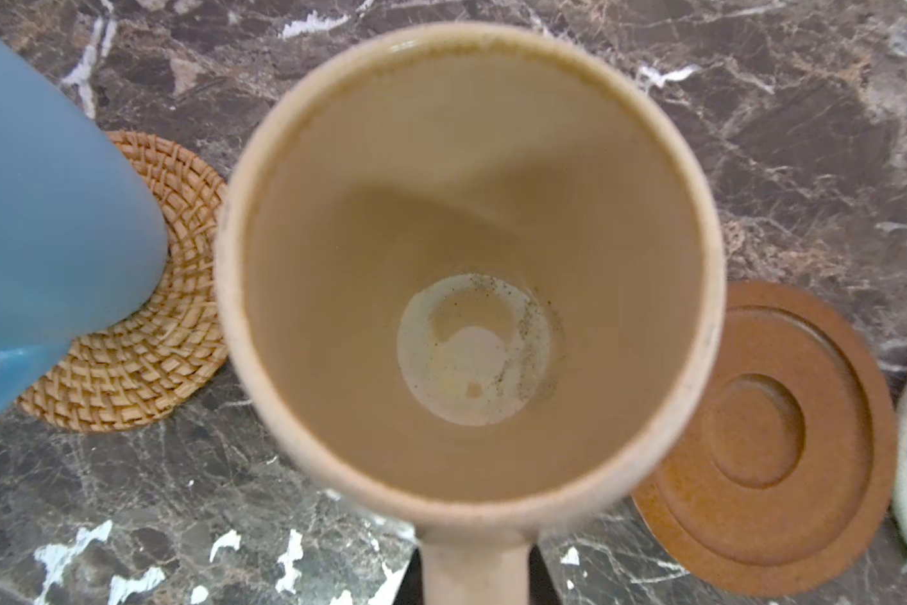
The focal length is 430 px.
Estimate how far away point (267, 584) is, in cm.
15.9
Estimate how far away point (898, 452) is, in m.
0.169
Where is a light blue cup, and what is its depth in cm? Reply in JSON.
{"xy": [15, 232], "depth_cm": 9.5}
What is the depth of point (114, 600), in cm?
15.5
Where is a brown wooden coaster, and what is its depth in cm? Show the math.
Location: (763, 502)
Edge pixels: (720, 587), (844, 320)
Apparent size = sqrt((844 - 720)**2 + (587 - 320)**2) = 294 px
Physical size ~ 10.7 cm
Distance = focal length * physical size / apparent size = 430 * 10.7 / 294 = 15.6 cm
